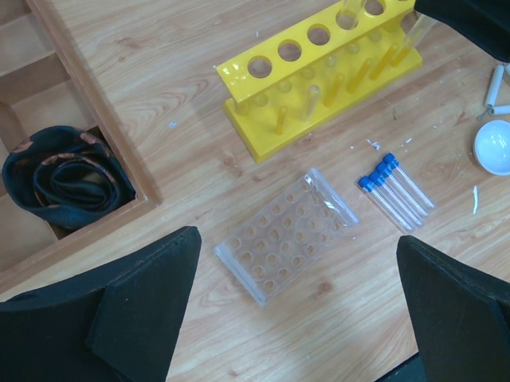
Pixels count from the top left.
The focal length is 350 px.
Question: In camera terms, the target is the dark cloth at pixel column 63, row 175: what left/right, up/down and forward/back move should the wooden tray at pixel column 30, row 91 make to get there?
Options: right: 6.6 cm, up: 9.1 cm, back: 4.5 cm | left: 6.6 cm, up: 9.1 cm, back: 4.5 cm | right: 6.6 cm, down: 9.1 cm, back: 4.5 cm | left: 6.6 cm, down: 9.1 cm, back: 4.5 cm
Answer: right: 6.6 cm, down: 9.1 cm, back: 4.5 cm

Question: Please determine whether the yellow test-tube rack at pixel column 350, row 63 exceeds 40 cm in straight-line distance from the gripper's fingertips.
Options: Yes | No
Answer: No

Question: Which direction, right or left, takes the gripper farther from the white bowl at pixel column 500, row 149?
Options: right | left
Answer: left

Question: To reach the white bowl at pixel column 500, row 149, which vertical direction in the picture must the wooden tray at pixel column 30, row 91 travel?
Options: up | down
Answer: down

